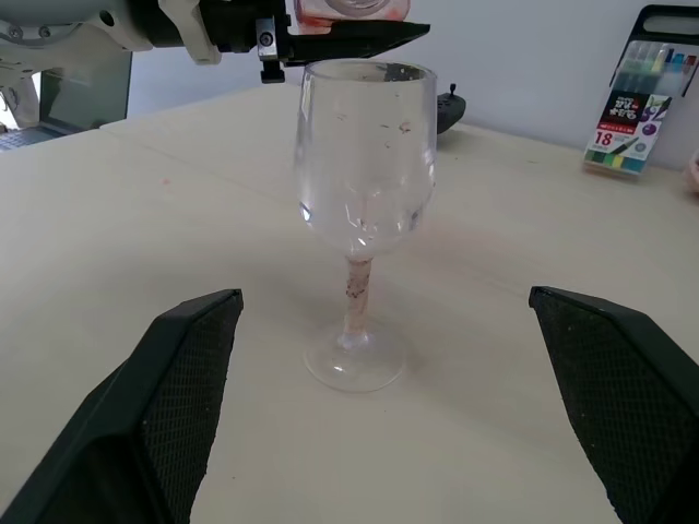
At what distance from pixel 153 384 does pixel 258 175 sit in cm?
45.9

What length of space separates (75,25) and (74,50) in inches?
0.55

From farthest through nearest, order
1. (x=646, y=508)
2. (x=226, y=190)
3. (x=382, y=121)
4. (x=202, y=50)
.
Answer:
1. (x=226, y=190)
2. (x=202, y=50)
3. (x=382, y=121)
4. (x=646, y=508)

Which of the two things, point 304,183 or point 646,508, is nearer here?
point 646,508

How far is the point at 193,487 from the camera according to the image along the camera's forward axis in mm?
73

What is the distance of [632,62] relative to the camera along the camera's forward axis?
0.505m

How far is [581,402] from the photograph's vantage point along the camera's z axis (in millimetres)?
83

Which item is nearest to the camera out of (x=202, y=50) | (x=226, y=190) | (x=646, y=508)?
(x=646, y=508)

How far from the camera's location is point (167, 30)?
219mm

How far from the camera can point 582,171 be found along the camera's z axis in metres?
0.545

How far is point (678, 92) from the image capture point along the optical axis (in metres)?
0.481

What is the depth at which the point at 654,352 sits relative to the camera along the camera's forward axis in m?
0.068

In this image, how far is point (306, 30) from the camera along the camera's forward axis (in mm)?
216

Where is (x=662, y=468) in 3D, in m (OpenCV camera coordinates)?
(0.046, 0.030, 0.062)

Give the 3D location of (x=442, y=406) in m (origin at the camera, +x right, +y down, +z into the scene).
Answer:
(0.055, 0.080, 0.240)

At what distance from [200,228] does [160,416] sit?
0.356m

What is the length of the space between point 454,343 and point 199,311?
0.227 metres

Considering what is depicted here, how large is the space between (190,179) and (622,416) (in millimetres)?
486

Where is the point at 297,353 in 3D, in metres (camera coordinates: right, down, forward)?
(-0.030, 0.057, 0.273)

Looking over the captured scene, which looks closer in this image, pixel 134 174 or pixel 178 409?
pixel 178 409

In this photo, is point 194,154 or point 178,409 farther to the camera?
point 194,154

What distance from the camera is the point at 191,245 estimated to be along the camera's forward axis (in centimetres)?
37.3

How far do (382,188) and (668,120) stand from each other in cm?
53.8
